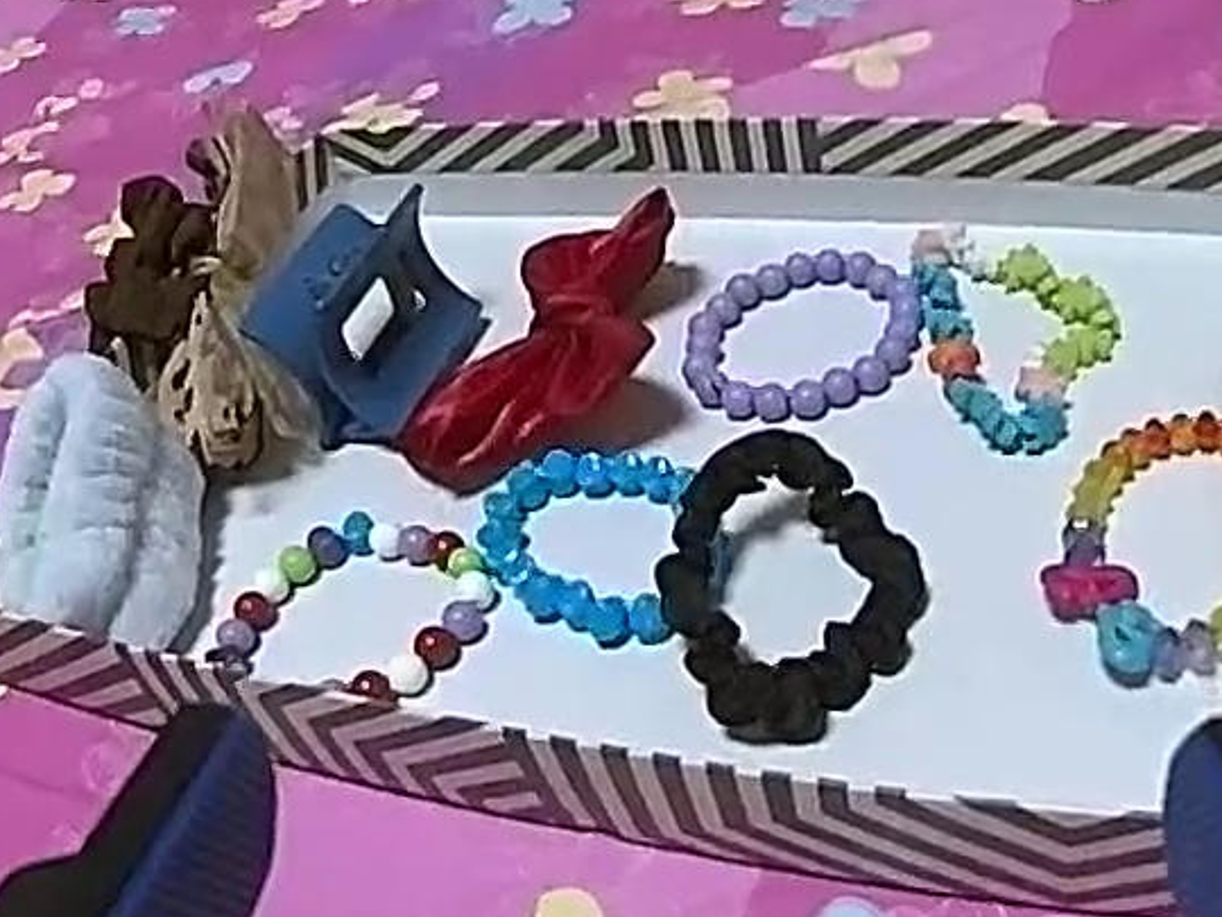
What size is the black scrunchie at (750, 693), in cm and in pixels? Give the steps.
Real span ≈ 6.2 cm
Edge pixels: (690, 485), (864, 694)
Apparent span = √((864 - 690)² + (694 - 485)²) = 272 px
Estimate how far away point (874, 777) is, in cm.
27.2
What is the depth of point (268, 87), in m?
0.630
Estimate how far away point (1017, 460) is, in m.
0.336
